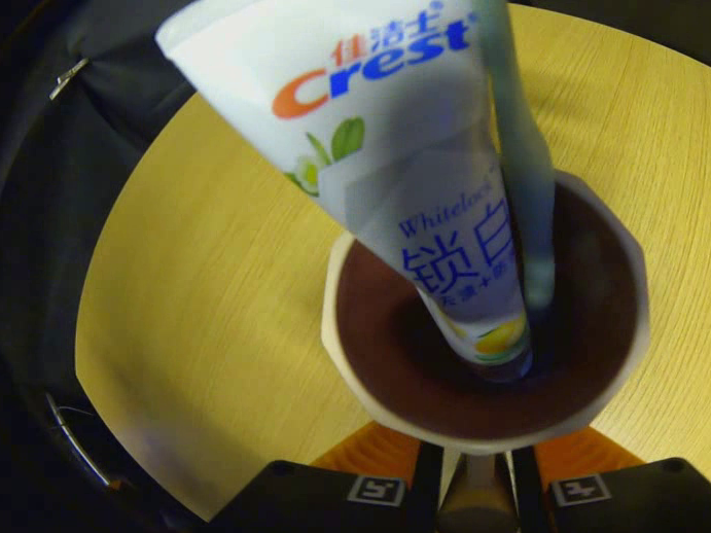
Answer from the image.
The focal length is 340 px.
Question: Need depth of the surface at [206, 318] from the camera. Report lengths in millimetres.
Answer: Looks like 248 mm.

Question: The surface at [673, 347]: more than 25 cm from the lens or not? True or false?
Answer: false

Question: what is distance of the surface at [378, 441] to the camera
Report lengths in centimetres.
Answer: That's 10.2 cm.

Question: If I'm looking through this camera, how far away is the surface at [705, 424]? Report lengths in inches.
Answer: That's 3.5 in.

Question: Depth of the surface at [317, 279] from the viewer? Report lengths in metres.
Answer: 0.212 m.

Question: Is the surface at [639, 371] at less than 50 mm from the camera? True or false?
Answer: false

